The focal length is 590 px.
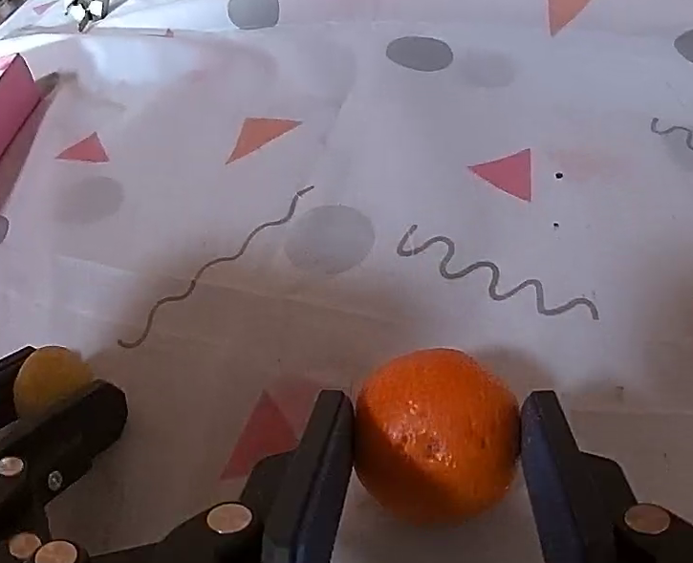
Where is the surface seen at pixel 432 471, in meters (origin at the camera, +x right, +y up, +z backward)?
(0.016, -0.038, -0.112)

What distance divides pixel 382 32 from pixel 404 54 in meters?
0.022

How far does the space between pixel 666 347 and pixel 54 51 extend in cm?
34.9

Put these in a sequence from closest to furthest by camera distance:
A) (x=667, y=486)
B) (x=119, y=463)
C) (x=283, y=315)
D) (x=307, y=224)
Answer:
(x=667, y=486) → (x=119, y=463) → (x=283, y=315) → (x=307, y=224)

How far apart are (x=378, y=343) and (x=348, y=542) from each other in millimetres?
59

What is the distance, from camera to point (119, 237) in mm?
210

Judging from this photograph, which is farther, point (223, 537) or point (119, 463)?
point (119, 463)

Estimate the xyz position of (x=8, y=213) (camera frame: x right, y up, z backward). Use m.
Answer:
(-0.151, 0.027, -0.228)

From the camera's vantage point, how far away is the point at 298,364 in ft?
0.549

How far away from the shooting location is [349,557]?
0.423 feet

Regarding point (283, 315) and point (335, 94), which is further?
point (335, 94)

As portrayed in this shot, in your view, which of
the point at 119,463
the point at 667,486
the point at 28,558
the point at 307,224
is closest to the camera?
the point at 28,558

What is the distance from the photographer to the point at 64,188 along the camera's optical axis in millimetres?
232

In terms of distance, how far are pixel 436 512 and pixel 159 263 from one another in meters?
0.130

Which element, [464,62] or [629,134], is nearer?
[629,134]

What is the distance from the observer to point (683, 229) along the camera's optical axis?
0.176m

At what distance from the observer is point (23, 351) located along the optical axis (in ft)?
0.532

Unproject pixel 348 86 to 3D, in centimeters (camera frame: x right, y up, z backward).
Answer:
(-0.1, 8.7, -25.4)

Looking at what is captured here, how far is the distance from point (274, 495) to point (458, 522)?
0.157 ft

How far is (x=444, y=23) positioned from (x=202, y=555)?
0.859ft

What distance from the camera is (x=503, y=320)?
0.167m

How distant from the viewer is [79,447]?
137mm

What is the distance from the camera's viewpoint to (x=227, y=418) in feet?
0.519
